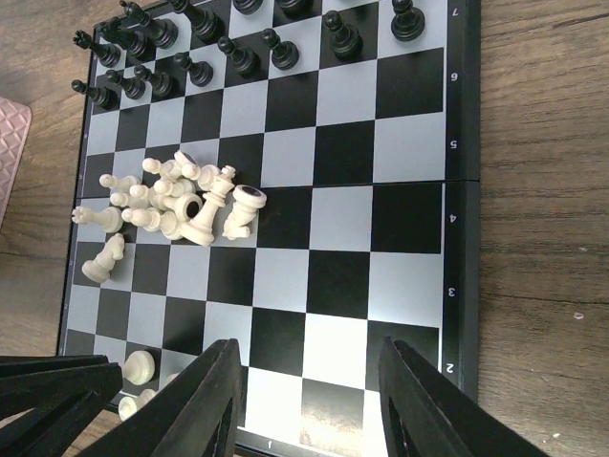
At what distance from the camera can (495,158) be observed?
17.2cm

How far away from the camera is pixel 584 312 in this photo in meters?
0.151

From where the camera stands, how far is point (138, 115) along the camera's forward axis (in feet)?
0.848

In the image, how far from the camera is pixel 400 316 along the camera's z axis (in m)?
0.167

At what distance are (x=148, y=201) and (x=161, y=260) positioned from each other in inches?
1.51

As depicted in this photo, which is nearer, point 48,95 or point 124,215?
point 124,215

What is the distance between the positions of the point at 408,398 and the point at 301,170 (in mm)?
141

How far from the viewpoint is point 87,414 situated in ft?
0.619

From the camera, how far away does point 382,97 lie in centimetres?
18.2

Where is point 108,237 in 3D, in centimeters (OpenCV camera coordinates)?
(-13.6, 0.6, 25.8)

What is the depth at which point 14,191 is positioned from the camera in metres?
0.347

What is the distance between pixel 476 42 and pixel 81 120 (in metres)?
0.306

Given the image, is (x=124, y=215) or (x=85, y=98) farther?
(x=85, y=98)

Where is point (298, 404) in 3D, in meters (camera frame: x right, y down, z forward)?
(-0.003, 0.087, 0.183)

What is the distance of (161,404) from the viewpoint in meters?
0.061

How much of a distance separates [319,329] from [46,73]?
0.358 metres

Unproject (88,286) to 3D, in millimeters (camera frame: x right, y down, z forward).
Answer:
(-153, 41, 262)

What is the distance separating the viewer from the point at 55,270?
0.307m

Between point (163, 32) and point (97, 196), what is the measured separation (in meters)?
0.123

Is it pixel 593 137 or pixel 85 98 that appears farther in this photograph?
pixel 85 98

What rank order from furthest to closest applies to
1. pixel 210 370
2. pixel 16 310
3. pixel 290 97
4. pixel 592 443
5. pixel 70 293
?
pixel 16 310 → pixel 70 293 → pixel 290 97 → pixel 592 443 → pixel 210 370

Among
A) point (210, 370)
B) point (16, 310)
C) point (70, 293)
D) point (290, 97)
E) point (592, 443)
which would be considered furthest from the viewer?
point (16, 310)

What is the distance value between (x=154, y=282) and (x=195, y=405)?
0.186m
